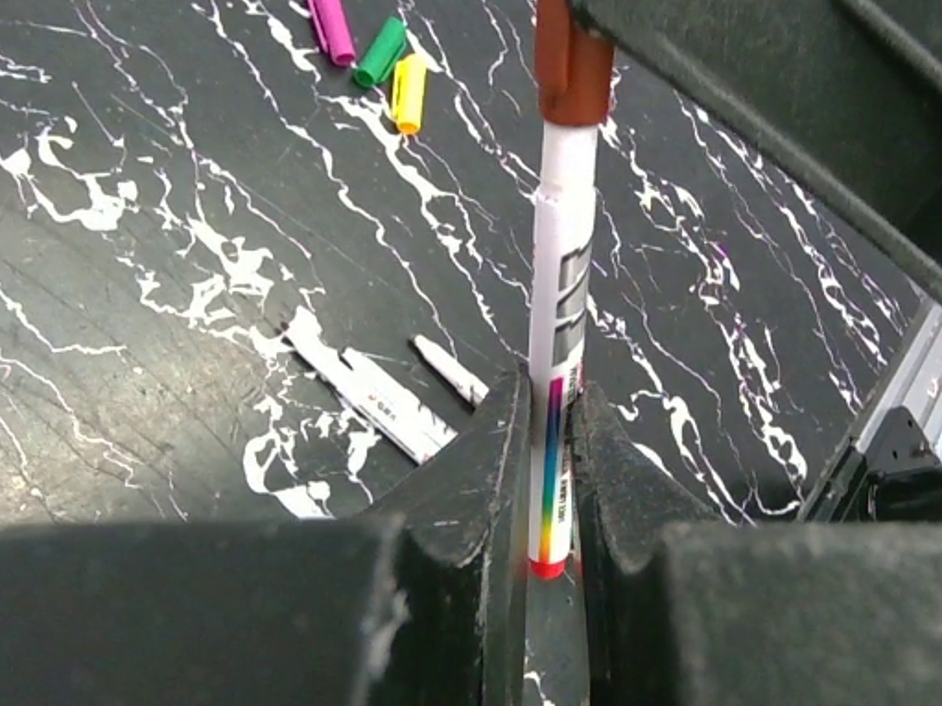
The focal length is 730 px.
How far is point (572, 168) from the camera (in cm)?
11.2
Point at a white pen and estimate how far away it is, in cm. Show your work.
Position in the image: (358, 380)
Endpoints: (348, 404), (379, 369)
Apparent size = √((379 − 348)² + (404 − 369)²) = 47 px
Actual size ≈ 1.8 cm
Depth = focal length × actual size / apparent size = 730 × 1.8 / 47 = 28.0 cm
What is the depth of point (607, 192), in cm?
43.1
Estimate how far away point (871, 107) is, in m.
0.11
